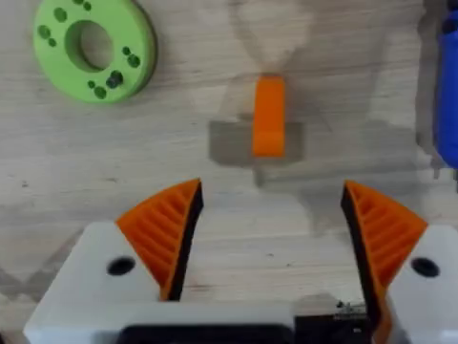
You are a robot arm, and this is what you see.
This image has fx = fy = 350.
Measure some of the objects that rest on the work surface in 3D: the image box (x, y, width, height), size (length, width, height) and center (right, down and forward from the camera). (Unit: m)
1. orange block: [252, 75, 33, 83], [0.043, 0.019, 0.086], [0.030, -0.045, 0.249] m

